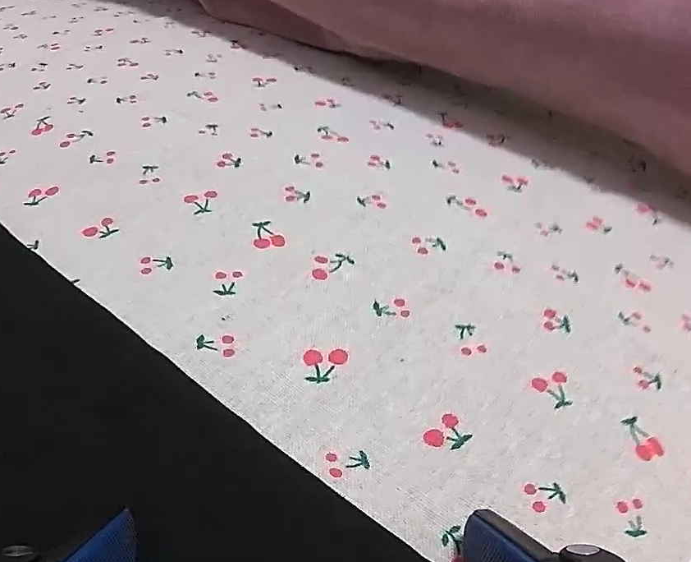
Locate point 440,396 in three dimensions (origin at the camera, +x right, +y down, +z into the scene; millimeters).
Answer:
(30, 36, 189)

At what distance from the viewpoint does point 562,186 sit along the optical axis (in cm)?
29.5

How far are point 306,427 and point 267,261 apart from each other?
0.075 m

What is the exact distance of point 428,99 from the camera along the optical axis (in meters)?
0.350

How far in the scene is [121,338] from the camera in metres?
0.181

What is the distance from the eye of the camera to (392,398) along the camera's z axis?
186 mm

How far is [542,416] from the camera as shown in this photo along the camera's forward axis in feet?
0.613

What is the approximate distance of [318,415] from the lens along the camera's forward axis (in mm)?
178

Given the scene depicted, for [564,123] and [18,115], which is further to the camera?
[564,123]

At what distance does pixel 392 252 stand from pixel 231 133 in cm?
11.5

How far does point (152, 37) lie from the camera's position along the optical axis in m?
0.392

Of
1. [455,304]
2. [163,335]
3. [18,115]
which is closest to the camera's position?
[163,335]

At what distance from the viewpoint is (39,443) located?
0.454 feet

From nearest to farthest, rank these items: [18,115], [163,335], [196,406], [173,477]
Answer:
[173,477]
[196,406]
[163,335]
[18,115]

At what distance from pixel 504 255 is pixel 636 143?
13.5 cm

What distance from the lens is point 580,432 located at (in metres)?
0.183

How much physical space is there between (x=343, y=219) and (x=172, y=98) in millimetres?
142

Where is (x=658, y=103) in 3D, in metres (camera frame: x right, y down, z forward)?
(0.163, -0.098, 0.278)

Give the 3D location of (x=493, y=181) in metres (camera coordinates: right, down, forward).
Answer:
(0.072, -0.050, 0.287)

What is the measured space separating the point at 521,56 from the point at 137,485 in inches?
11.19

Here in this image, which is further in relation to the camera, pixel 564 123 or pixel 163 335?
pixel 564 123

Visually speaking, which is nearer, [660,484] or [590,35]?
[660,484]

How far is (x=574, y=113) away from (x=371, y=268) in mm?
175
